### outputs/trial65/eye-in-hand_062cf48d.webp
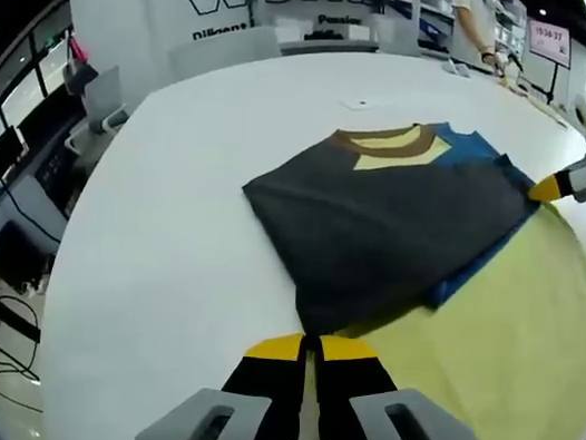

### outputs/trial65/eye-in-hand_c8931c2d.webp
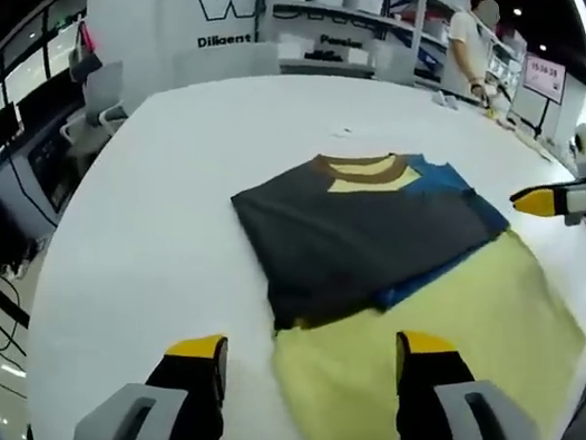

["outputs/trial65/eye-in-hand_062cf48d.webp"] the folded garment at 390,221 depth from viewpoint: 16.6 cm
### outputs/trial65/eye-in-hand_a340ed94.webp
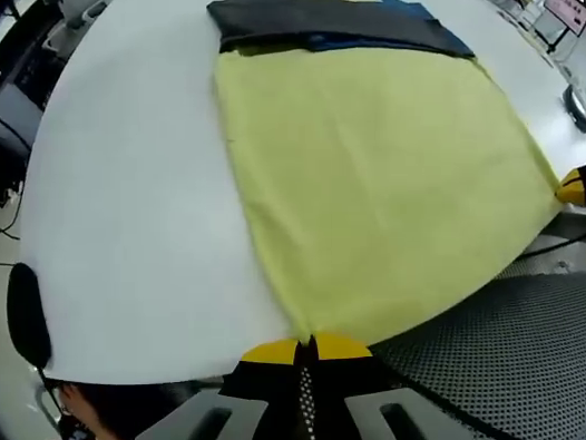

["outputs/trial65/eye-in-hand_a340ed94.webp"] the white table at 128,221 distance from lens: 13.4 cm
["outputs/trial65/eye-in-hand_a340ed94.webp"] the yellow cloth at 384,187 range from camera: 14.7 cm
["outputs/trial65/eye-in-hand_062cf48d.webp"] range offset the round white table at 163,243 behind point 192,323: 4.8 cm
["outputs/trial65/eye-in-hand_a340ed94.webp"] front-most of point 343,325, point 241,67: point 343,325
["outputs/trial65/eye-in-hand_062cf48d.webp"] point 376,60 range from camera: 65.4 cm
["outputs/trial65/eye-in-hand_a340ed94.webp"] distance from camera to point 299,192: 14.2 cm
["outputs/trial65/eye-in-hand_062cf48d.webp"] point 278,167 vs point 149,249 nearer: point 149,249
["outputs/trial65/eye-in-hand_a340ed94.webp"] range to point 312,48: 17.6 cm
